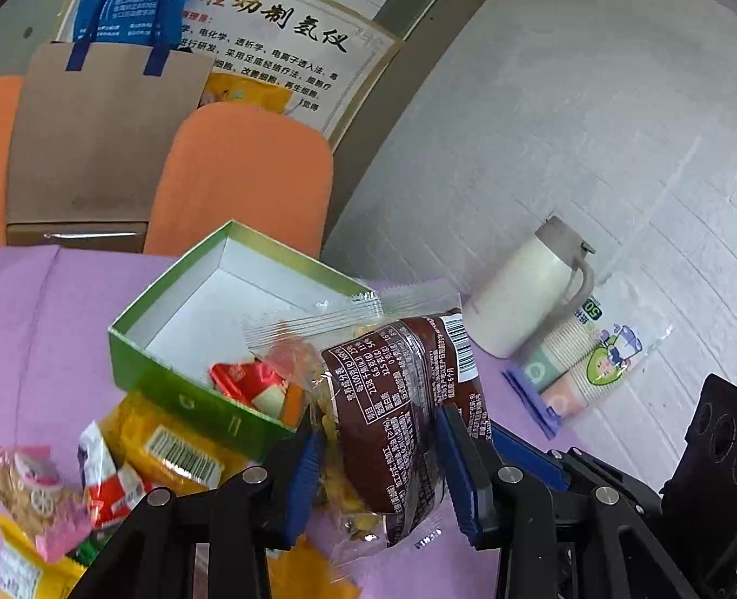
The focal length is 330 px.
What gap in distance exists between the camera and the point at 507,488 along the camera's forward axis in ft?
0.219

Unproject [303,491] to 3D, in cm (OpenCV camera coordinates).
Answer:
(-1.7, 5.0, 7.5)

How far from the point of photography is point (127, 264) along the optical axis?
0.309 meters

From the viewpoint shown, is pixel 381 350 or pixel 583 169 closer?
pixel 381 350

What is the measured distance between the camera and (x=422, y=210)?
854mm

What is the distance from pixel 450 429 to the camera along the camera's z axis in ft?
0.321

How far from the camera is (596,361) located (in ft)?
1.378

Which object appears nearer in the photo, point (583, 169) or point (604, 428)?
point (604, 428)

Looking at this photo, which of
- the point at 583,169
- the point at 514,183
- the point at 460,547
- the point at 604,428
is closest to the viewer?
the point at 460,547

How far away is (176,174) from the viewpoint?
0.497 meters

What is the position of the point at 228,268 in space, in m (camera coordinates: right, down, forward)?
(-0.171, -0.040, 0.384)

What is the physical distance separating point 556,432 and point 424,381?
48.6cm

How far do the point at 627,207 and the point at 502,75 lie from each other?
0.472 meters

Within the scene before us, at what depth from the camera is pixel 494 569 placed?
233mm

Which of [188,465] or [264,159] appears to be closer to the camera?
[188,465]

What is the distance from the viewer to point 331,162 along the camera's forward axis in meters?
0.679

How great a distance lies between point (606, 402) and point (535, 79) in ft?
2.352

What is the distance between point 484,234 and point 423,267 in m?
0.195

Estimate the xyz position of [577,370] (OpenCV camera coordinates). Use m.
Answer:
(0.332, 0.108, 0.446)

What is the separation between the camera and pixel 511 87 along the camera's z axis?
0.641m

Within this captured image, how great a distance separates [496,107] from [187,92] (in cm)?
69.2

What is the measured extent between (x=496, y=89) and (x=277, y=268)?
0.718 m

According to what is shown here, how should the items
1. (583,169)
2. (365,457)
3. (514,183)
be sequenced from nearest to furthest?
(365,457) → (583,169) → (514,183)
